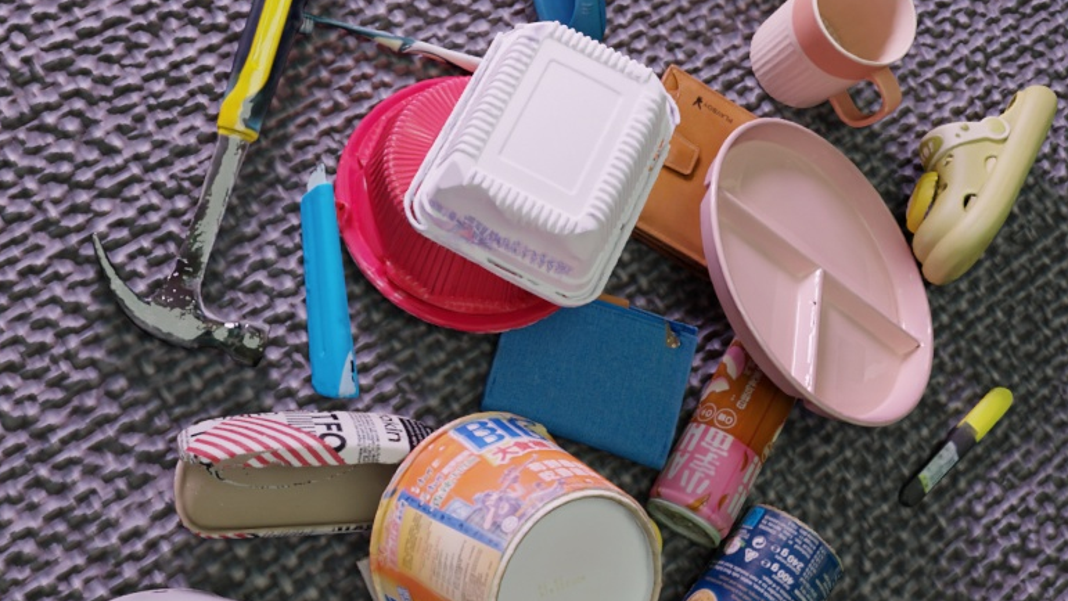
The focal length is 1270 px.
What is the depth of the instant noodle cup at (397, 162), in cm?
85.1
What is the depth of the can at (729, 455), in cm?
87.0
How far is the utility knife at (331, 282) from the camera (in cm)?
83.9
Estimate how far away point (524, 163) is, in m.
0.771
